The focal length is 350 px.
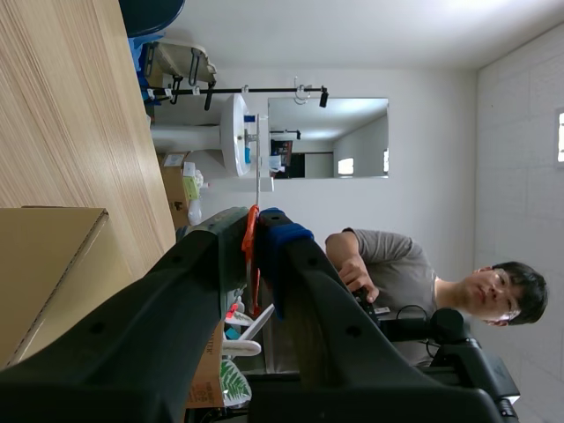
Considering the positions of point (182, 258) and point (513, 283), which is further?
point (513, 283)

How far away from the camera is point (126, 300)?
2.70 inches

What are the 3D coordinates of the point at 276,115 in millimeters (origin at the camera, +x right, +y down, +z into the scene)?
(-86, -719, 2654)

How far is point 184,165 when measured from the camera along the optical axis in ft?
6.775

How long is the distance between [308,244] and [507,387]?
919 millimetres

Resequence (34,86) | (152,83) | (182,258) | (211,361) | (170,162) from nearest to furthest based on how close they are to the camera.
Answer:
(182,258) < (34,86) < (211,361) < (152,83) < (170,162)

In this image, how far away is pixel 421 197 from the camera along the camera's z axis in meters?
2.547

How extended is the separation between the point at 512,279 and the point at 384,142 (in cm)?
175.7

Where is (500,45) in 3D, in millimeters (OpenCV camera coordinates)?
(1280, -984, 2038)

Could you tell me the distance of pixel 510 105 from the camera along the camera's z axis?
214.0 cm

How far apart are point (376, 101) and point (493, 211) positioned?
110.9 cm

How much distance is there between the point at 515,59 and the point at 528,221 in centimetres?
99.4

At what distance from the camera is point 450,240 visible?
2583 millimetres

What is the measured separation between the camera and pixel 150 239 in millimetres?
506

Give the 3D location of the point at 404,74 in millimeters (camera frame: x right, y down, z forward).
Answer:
(829, -960, 2438)

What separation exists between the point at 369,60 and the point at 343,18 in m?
0.597

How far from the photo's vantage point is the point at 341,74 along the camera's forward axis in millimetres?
2431

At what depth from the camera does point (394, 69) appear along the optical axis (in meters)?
2.432

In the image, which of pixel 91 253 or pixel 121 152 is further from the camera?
pixel 121 152

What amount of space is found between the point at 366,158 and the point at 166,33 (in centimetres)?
166.5

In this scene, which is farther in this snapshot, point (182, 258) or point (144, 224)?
point (144, 224)

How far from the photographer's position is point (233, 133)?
2129mm

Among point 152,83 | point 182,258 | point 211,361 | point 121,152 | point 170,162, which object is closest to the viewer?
point 182,258
